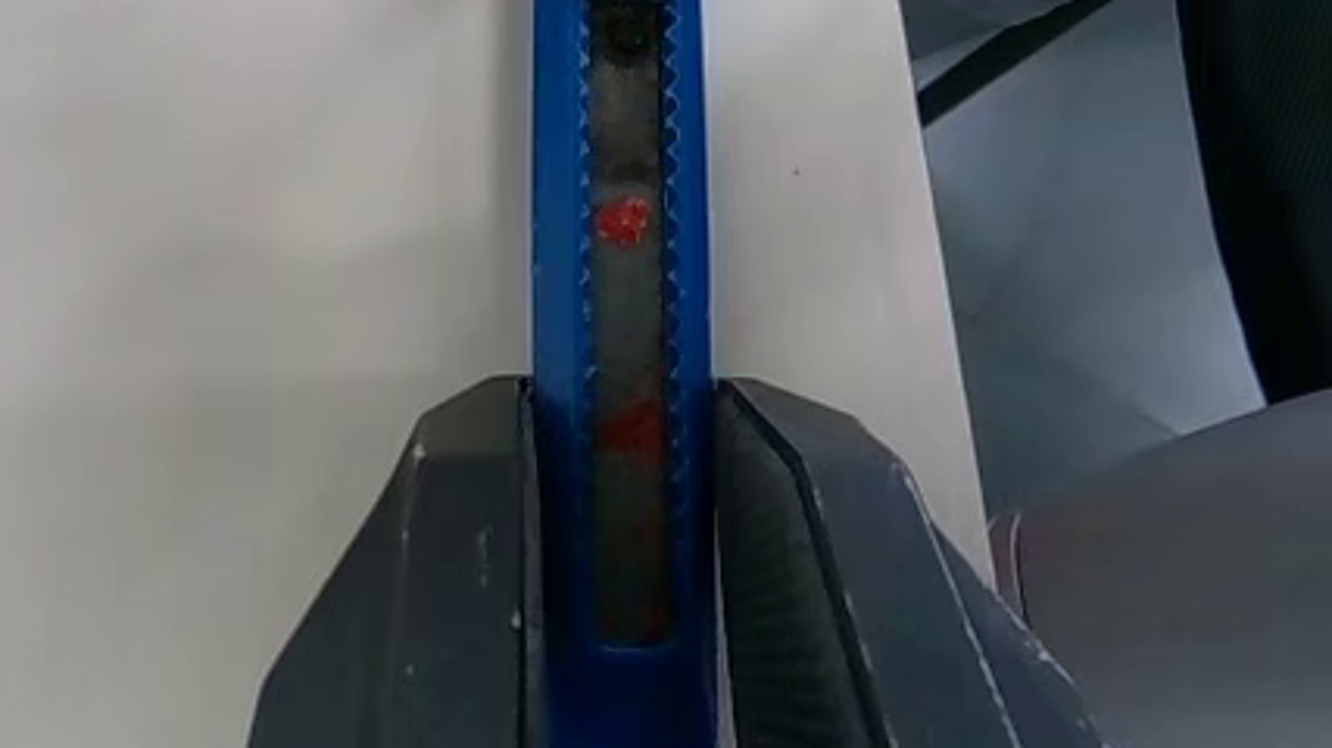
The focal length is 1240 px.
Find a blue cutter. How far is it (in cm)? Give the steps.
Location: (619, 306)
Edge pixels: (535, 203), (707, 201)
Size in pixels = √((707 - 535)² + (203 - 201)²) = 172 px
Real size ≈ 1.4 cm
Depth = focal length · real size / size in pixels = 1240 · 1.4 / 172 = 10.1 cm
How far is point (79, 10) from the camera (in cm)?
11.3
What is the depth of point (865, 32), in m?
0.124
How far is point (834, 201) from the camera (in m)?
0.117
